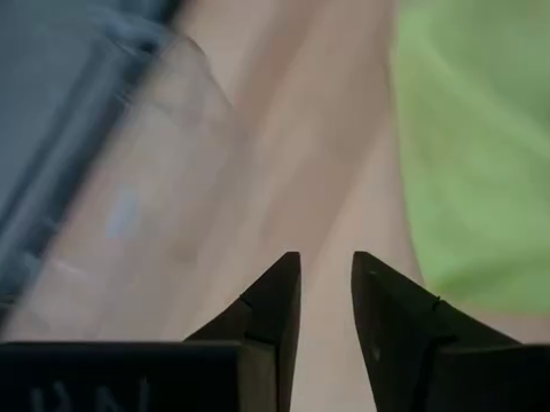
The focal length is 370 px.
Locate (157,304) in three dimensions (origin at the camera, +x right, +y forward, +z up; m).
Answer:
(-0.095, 0.303, -0.080)

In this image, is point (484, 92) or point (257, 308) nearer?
point (257, 308)

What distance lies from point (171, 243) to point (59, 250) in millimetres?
120

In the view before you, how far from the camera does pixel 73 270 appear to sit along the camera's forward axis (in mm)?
339

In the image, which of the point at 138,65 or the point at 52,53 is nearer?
the point at 52,53

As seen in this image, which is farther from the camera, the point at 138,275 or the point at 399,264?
the point at 138,275

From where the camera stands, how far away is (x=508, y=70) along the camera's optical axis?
0.868ft

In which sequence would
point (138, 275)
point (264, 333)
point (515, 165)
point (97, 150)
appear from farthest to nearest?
point (97, 150) → point (138, 275) → point (515, 165) → point (264, 333)

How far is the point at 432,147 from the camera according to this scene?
26.8cm

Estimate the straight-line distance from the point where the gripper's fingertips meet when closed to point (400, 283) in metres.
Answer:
0.03

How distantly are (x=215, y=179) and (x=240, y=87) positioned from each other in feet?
0.29

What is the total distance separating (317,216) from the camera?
0.28 meters

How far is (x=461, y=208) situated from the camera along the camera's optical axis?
251mm

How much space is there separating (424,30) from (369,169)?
0.12 m

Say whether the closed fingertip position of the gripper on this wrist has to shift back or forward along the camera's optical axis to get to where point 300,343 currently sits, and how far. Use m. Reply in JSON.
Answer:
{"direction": "forward", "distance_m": 0.149}

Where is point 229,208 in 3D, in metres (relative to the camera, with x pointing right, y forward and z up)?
(-0.037, 0.308, -0.002)

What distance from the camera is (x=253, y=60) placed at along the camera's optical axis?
34.5 centimetres

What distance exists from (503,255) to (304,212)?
5.50 inches

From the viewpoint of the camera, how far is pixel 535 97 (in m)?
0.26

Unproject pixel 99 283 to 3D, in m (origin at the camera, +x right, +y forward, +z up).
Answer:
(-0.152, 0.327, -0.067)

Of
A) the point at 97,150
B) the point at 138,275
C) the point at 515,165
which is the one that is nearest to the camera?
the point at 515,165

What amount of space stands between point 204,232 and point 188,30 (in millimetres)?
216

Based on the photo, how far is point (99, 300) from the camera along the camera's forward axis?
32.2 centimetres

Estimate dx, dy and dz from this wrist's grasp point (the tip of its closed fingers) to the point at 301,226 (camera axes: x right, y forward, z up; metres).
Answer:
(0.006, 0.175, 0.005)

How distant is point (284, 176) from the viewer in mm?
301

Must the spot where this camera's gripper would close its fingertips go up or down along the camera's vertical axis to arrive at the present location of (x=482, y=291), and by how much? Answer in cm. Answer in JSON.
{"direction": "down", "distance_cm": 3.5}

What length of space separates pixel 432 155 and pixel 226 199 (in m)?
0.17
